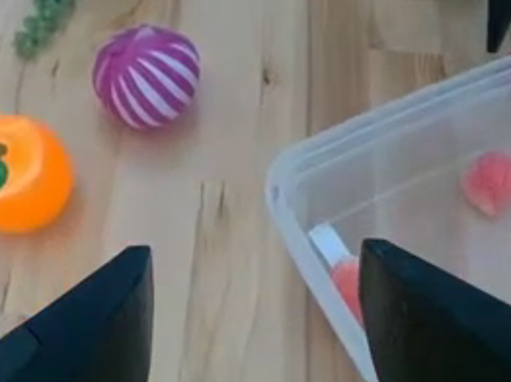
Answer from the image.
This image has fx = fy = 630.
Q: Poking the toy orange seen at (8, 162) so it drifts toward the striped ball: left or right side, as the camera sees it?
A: Left
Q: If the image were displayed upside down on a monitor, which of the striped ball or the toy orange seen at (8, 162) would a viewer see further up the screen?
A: The toy orange
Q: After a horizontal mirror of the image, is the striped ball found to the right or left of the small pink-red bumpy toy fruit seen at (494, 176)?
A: Right
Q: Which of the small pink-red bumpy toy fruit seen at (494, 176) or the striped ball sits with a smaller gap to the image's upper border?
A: The striped ball
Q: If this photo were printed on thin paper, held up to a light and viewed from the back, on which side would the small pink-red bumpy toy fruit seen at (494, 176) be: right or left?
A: Left
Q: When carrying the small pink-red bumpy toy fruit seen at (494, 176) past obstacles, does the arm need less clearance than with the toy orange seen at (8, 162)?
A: Yes
